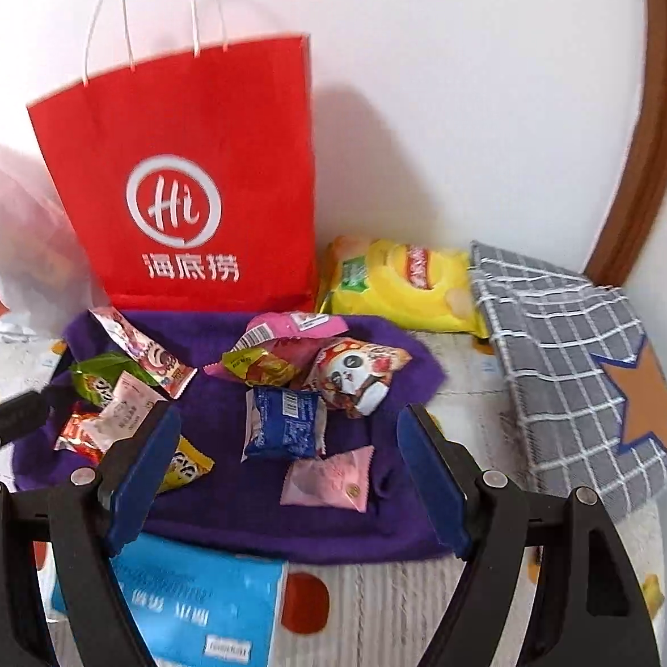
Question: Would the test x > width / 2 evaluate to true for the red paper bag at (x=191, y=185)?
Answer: No.

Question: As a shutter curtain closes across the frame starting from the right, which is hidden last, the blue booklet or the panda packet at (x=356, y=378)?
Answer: The blue booklet.

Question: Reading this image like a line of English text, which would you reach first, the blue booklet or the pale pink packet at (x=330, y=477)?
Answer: The blue booklet.

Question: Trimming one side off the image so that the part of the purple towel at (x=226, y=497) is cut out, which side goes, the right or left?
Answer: Left.

